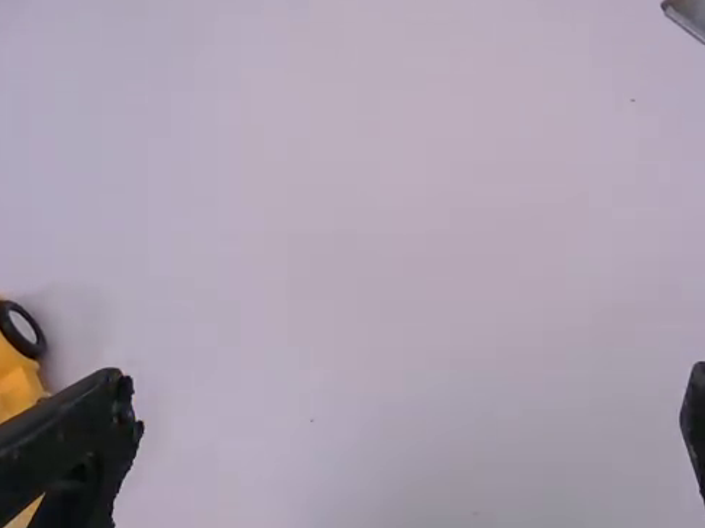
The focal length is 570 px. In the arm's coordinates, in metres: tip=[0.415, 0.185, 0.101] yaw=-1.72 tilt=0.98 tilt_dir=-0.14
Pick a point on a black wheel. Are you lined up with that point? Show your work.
Black wheel: at (18, 325)
Spot straight below the gripper: (414, 467)
Error right in the image: about -0.159 m
Error up in the image: about 0.051 m
Image right, in the arm's axes = (cos(yaw), sin(yaw)) = (cos(-1.72), sin(-1.72)) = (-0.149, -0.989)
Image up, in the arm's axes = (-sin(yaw), cos(yaw)) = (0.989, -0.149)
Move = error right * image right + error up * image up = -0.159 * (-0.149, -0.989) + 0.051 * (0.989, -0.149) = (0.074, 0.150) m
Goal = tip + move = (0.415, 0.185) + (0.074, 0.150) = (0.489, 0.335) m
Length of the move = sqrt(0.074^2 + 0.150^2) = 0.167 m
Lined up (within 0.02 m)? 0.167 >= 0.02, so no
